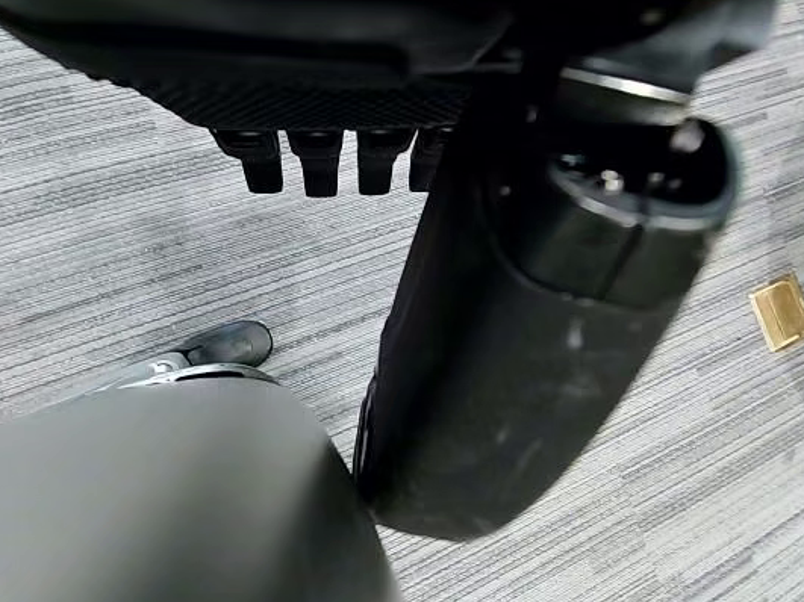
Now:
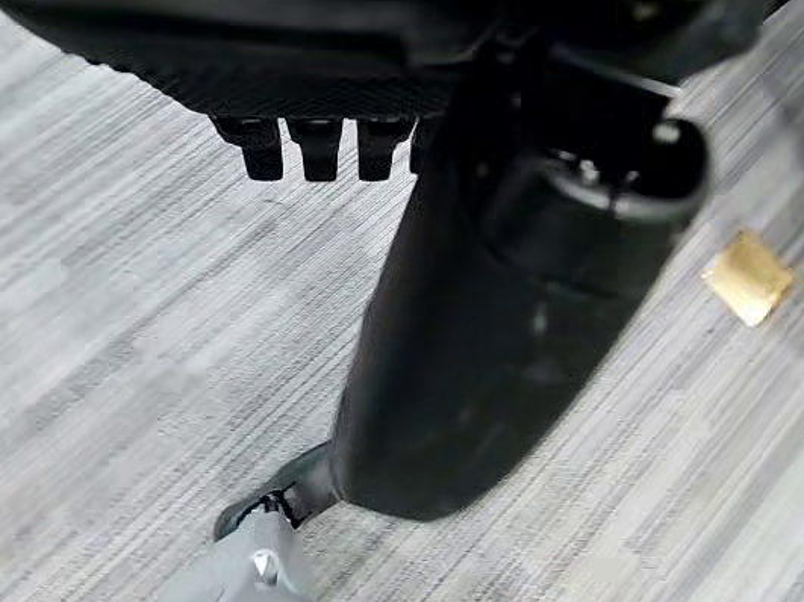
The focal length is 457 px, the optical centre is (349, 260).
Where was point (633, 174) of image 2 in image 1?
on the gripper
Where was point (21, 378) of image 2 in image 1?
[179, 142]
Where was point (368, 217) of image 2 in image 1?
hidden
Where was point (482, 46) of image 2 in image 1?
on the gripper
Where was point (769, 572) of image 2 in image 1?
[715, 557]
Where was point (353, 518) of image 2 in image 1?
hidden
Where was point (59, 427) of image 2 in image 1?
[197, 194]
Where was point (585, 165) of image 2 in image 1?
on the gripper
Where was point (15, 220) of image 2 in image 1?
hidden
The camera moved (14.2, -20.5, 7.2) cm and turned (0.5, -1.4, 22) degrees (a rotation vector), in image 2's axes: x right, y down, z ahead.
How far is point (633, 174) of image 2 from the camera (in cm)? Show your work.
Same point in image 1: it moves with the camera, so can't triangulate
Estimated depth ≈ 5.0 cm
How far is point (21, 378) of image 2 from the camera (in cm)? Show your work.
Same point in image 1: (179, 142)
Lens distortion: small
Without the rotation = (179, 142) rotated by (-0.5, 1.4, -22) degrees = (161, 217)
Shift in y = 217 − 378 = -161 px
Pixels from centre = 217 − 260 = -43 px
Depth = (focal length × move down − pixels from centre × move ahead) / shift = (457 × (-20.5) − (-43) × 7.2) / (-161) = (-9368.5 − (-309.6)) / (-161) = -9058.9 / (-161) = 56.3 cm
